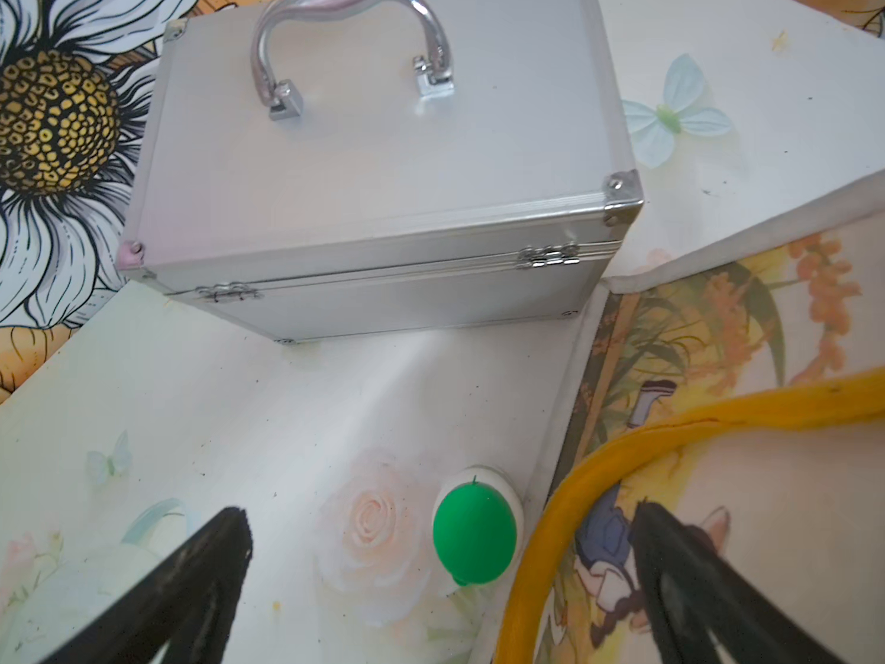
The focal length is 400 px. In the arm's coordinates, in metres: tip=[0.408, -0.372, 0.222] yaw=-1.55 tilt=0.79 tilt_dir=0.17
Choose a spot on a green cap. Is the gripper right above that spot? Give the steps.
Green cap: pixel (475, 542)
Spot straight below the gripper: (478, 485)
Error right in the picture ≈ -0.002 m
Error up in the picture ≈ -0.024 m
Picture right, in the arm's axes = (cos(yaw), sin(yaw)) = (cos(-1.55), sin(-1.55)) = (0.021, -1.000)
Picture up, in the arm's axes = (-sin(yaw), cos(yaw)) = (1.000, 0.021)
Move = error right · picture right + error up · picture up = -0.002 · (0.021, -1.000) + (-0.024) · (1.000, 0.021) = (-0.024, 0.001) m
Goal = tip + move = (0.408, -0.372) + (-0.024, 0.001) = (0.384, -0.371) m
Length of the move = √((-0.024)² + 0.001²) = 0.024 m
Lined up (within 0.02 m)? 0.024 ≥ 0.02, so no
